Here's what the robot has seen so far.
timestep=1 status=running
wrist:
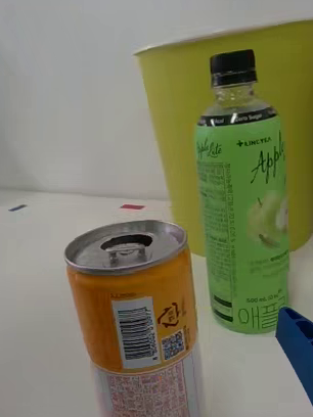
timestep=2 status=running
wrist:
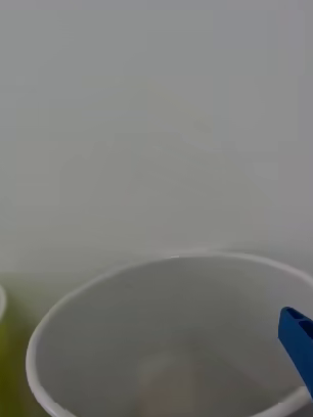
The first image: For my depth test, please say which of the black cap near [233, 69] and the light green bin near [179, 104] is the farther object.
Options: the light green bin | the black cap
the light green bin
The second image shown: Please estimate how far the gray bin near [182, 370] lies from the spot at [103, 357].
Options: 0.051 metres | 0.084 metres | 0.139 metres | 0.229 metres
0.084 metres
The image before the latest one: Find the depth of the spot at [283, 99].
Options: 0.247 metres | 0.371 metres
0.371 metres
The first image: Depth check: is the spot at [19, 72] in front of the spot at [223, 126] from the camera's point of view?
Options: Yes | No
No
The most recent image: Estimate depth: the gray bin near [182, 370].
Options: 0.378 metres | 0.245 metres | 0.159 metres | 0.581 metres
0.378 metres
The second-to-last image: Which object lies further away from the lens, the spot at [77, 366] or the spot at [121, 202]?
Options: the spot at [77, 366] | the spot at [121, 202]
the spot at [121, 202]
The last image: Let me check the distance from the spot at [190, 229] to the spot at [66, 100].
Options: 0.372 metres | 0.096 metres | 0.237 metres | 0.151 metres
0.151 metres
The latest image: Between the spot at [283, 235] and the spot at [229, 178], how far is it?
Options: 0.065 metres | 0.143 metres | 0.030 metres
0.065 metres
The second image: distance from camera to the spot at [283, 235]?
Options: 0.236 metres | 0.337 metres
0.337 metres
